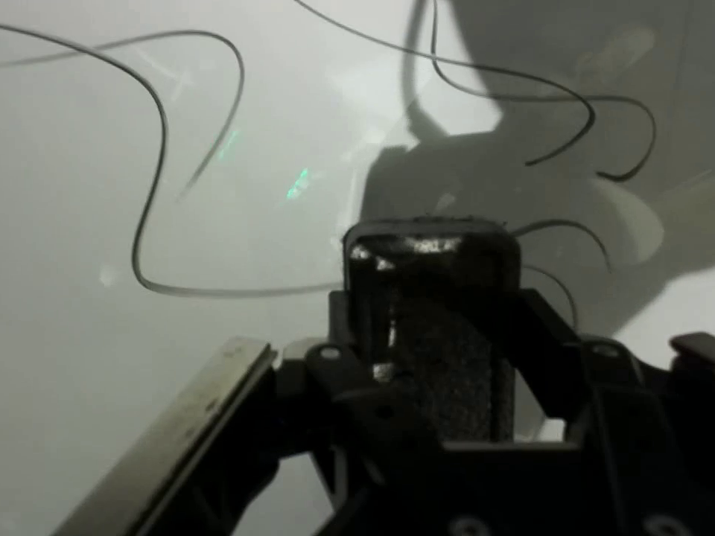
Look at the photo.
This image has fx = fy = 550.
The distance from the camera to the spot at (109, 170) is 39.0 cm.
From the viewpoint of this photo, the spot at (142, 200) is 39.4 cm away.
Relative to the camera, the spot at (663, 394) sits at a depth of 12.1 cm.
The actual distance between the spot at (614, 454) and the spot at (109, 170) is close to 38.8 cm.
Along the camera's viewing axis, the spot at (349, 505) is 8.5 cm out.
